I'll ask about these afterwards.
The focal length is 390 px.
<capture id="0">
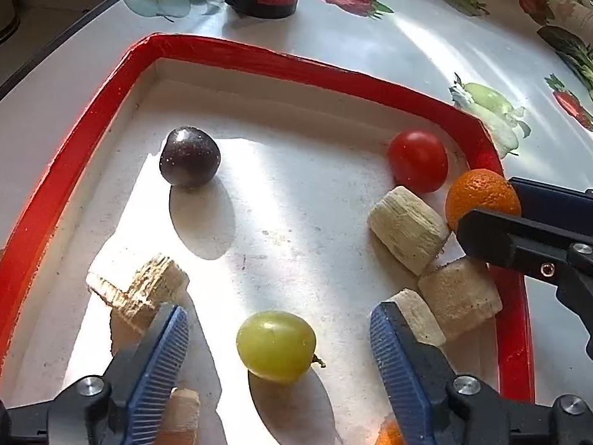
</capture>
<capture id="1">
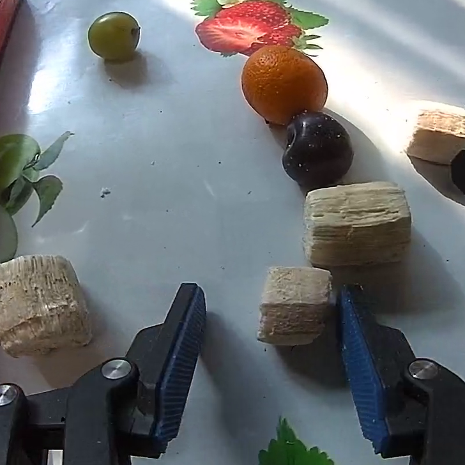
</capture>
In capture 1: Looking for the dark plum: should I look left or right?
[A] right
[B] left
[A]

